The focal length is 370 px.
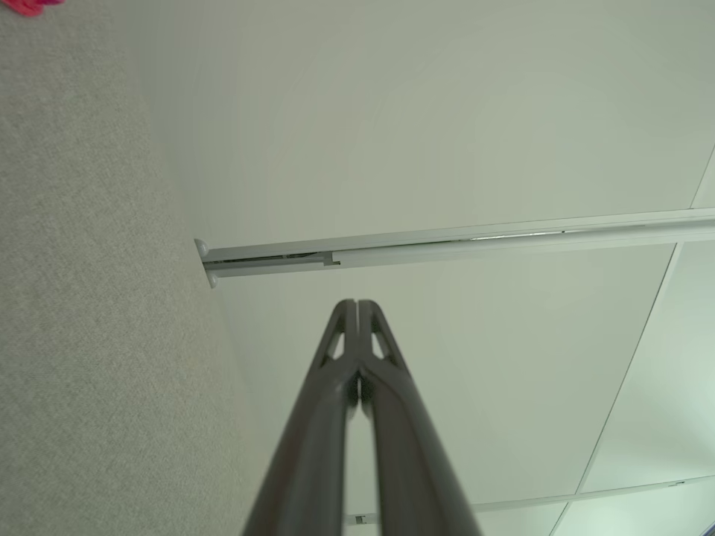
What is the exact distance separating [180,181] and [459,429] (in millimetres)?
964

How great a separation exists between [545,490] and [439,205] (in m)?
1.172

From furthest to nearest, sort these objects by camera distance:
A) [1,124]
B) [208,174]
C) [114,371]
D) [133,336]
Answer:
[208,174] → [133,336] → [114,371] → [1,124]

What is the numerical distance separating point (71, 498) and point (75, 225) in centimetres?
14.6

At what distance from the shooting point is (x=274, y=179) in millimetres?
683

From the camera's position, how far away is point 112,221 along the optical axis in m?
0.246

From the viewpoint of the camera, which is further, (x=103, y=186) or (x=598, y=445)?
(x=598, y=445)

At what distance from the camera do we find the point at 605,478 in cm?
122.6

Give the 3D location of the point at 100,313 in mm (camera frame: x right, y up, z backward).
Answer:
(-155, -28, -220)

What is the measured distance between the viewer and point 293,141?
0.653 metres

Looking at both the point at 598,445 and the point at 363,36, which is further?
the point at 598,445

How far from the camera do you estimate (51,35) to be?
211 millimetres

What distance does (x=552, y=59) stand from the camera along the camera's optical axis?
0.609 metres

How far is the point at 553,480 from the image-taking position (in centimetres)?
120.4

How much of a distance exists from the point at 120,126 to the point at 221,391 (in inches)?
10.74

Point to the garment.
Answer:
(29, 6)

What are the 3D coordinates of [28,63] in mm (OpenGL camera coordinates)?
(-174, 108, -191)

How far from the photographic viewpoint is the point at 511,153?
2.239 feet
